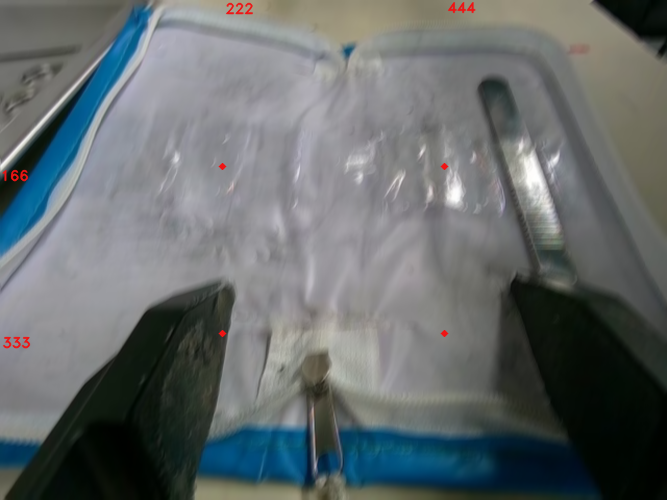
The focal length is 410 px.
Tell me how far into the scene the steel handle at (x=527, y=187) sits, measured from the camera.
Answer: Approximately 12.4 centimeters
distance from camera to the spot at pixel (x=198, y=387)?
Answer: Approximately 7.4 centimeters
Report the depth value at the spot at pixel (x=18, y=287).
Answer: Approximately 10.9 centimeters
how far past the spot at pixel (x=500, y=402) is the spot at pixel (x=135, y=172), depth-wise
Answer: Approximately 4.9 centimeters
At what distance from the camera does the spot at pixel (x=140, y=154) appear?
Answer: Approximately 13.9 centimeters
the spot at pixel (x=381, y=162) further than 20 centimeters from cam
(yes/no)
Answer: No
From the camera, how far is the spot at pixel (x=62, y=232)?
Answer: Approximately 12.0 centimeters
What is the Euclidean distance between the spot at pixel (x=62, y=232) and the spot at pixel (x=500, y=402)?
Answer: Approximately 12.6 centimeters
